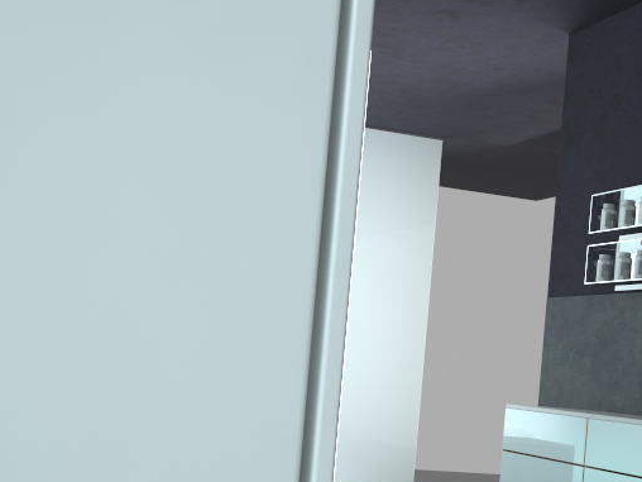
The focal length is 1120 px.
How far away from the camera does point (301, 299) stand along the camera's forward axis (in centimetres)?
72

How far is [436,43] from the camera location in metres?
8.87

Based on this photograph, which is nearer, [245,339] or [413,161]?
[245,339]

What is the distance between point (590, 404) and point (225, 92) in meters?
7.07

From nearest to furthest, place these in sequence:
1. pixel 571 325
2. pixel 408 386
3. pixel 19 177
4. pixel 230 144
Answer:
pixel 19 177, pixel 230 144, pixel 571 325, pixel 408 386

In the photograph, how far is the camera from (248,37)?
0.72 metres

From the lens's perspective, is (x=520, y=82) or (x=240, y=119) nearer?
(x=240, y=119)

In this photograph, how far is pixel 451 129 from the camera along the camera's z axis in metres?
11.8

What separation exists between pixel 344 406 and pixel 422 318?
1.29 metres

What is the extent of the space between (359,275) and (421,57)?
125 inches

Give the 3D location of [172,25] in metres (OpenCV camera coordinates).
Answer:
(-0.09, -0.13, 0.71)

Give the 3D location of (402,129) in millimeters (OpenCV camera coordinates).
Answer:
(859, -1163, 11983)

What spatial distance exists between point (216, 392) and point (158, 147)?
0.51 feet

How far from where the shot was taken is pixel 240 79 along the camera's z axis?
72 cm

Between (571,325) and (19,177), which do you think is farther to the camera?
(571,325)

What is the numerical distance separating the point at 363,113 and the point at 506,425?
648 centimetres

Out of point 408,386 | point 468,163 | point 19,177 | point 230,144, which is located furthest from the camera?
point 468,163

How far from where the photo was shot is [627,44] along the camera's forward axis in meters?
7.66

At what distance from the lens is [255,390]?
0.71 m

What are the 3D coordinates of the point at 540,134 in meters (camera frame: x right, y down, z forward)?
(2.25, -1.08, 11.67)

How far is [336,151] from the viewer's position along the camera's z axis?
747mm

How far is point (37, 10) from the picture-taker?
0.68 metres

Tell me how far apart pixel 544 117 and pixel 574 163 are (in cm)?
291
